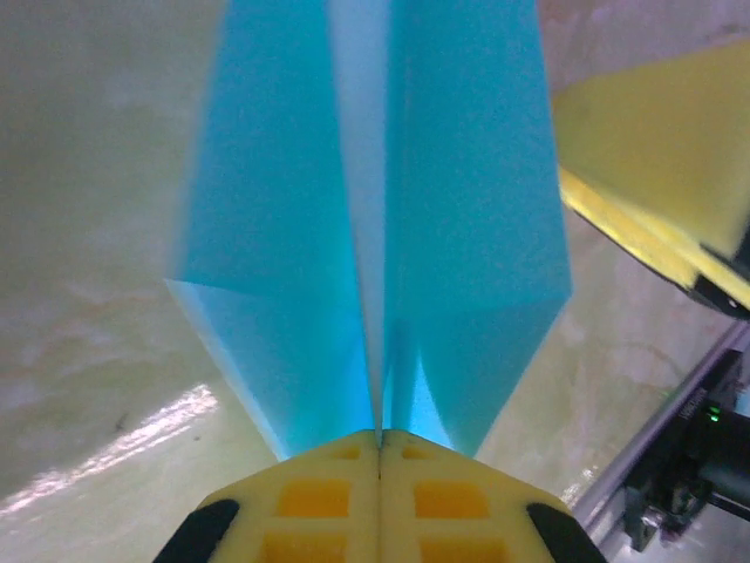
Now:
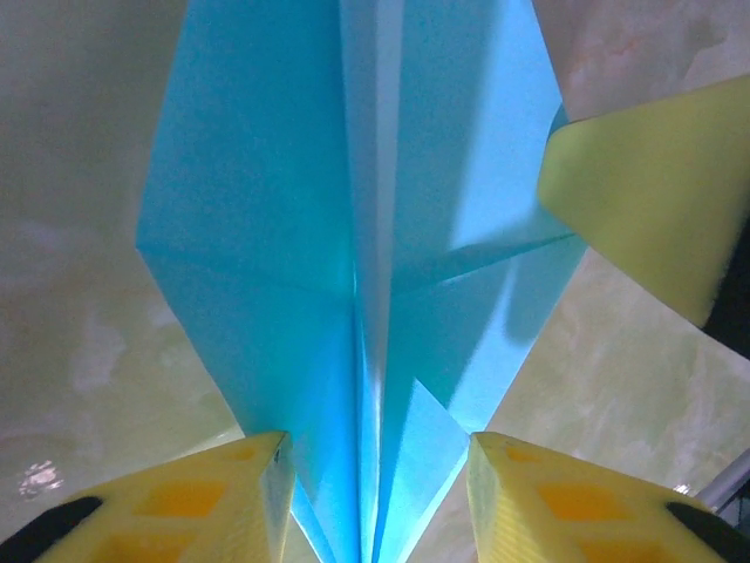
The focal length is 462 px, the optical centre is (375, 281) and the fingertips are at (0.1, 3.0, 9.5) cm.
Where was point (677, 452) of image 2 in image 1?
[567, 454]
